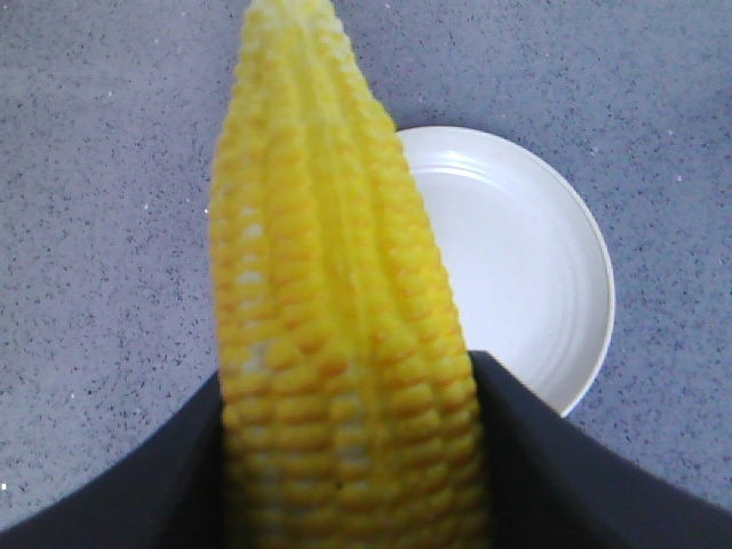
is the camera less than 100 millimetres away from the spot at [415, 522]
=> Yes.
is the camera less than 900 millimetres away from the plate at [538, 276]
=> Yes.
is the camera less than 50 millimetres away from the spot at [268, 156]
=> No.
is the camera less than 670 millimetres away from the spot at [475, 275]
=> Yes.
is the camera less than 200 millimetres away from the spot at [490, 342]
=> No.
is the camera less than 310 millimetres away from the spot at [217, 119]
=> No.
